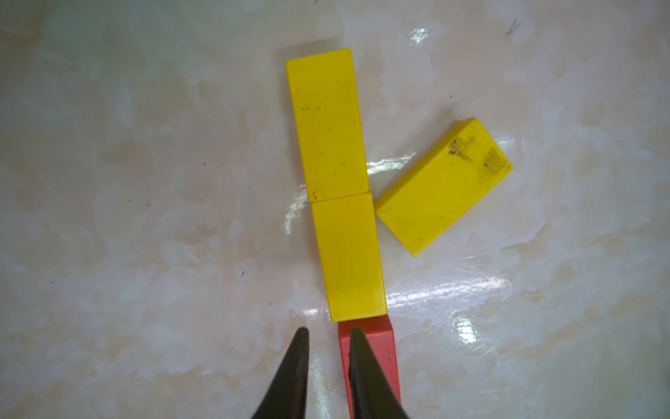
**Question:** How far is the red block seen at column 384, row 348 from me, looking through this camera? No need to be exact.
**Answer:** 5 inches

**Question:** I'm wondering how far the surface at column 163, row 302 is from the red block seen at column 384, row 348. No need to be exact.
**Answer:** 5 inches

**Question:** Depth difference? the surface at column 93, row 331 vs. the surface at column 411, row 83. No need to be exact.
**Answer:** 1 inch

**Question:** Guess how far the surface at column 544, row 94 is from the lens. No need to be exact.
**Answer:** 5 inches

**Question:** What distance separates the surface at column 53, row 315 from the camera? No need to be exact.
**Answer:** 6 inches

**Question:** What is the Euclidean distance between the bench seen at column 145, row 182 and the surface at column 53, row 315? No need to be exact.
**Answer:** 4 inches

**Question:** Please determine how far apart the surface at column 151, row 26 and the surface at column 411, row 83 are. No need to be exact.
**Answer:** 5 inches

